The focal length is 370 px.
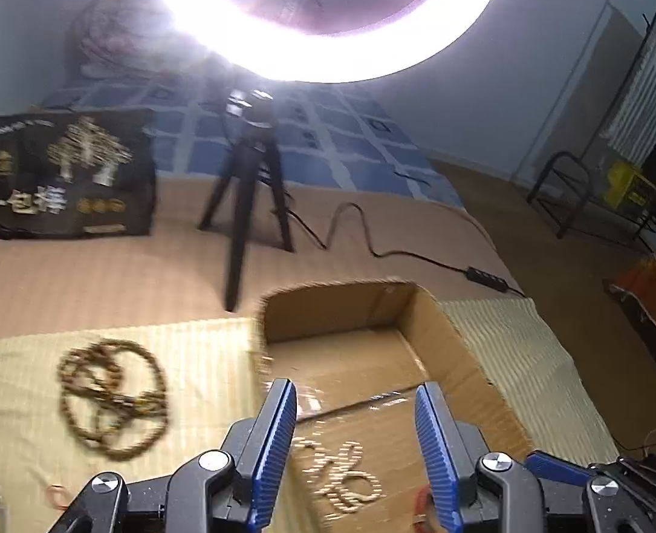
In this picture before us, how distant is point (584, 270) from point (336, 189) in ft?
4.91

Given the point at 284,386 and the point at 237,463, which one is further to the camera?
the point at 284,386

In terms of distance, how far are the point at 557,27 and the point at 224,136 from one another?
183.8 cm

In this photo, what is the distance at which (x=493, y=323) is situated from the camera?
1.434ft

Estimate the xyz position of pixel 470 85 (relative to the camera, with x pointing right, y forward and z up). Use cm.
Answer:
(68.8, 160.5, 91.5)

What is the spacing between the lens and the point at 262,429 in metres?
0.09

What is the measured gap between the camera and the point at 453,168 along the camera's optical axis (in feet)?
6.11

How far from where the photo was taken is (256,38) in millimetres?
248

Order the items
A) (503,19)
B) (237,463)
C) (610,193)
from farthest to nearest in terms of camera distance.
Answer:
(610,193) → (503,19) → (237,463)

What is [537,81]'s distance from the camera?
5.259 feet

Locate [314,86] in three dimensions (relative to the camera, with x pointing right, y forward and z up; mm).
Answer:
(-53, 1134, 597)

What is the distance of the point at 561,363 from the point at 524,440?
0.23 metres

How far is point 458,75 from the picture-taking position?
156.2 cm

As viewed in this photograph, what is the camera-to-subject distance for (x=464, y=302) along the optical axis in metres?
0.45

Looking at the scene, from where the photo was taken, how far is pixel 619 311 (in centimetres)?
130.0

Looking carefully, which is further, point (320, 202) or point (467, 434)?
point (320, 202)

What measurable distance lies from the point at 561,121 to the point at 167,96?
2.07m

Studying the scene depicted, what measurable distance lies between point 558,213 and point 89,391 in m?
2.26

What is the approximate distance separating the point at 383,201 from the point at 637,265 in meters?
1.42

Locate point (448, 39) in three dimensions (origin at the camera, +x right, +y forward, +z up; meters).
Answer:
(0.087, 0.235, 0.174)

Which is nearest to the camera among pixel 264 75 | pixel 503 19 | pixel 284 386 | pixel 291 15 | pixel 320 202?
pixel 284 386

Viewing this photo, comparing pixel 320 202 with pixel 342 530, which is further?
pixel 320 202

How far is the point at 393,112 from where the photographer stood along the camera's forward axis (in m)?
1.67
